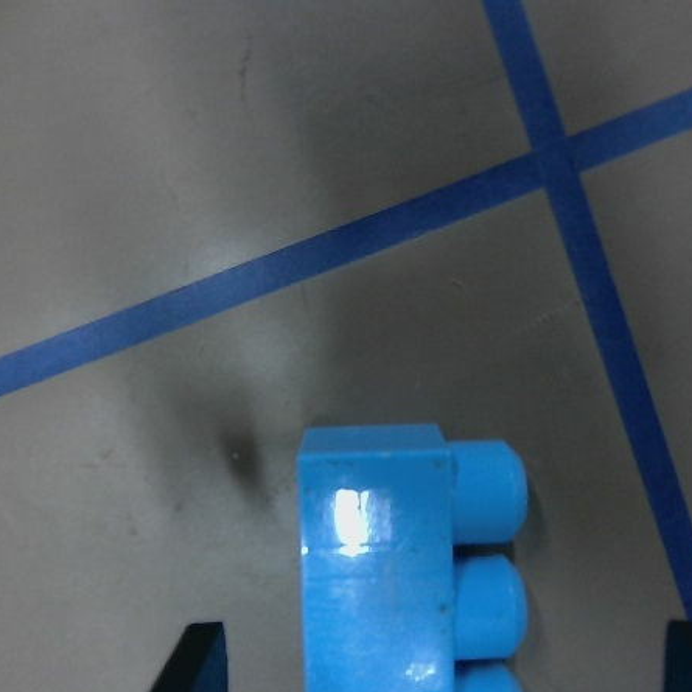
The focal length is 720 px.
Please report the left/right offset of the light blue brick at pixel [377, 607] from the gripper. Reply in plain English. Roughly 0.7 in left for the light blue brick at pixel [377, 607].
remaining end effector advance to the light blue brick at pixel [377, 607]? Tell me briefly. Approx. 0.5 in.
